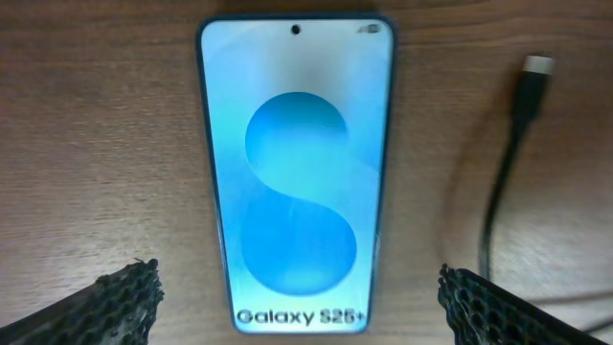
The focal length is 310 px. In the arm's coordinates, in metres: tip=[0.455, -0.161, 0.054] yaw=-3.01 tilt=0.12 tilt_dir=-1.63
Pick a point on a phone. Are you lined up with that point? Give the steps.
Phone: at (297, 70)
Spot straight below the gripper: (302, 209)
Error right in the image ≈ -0.003 m
Error up in the image ≈ 0.061 m
Image right, in the arm's axes = (cos(yaw), sin(yaw)) = (cos(-3.01), sin(-3.01)) = (-0.991, -0.131)
Image up, in the arm's axes = (-sin(yaw), cos(yaw)) = (0.131, -0.991)
Move = error right · image right + error up · image up = -0.003 · (-0.991, -0.131) + 0.061 · (0.131, -0.991) = (0.011, -0.060) m
Goal = tip + move = (0.455, -0.161) + (0.011, -0.060) = (0.466, -0.221) m
Length of the move = √(0.011² + (-0.060)²) = 0.061 m
Lined up (within 0.02 m)? 0.061 ≥ 0.02, so no
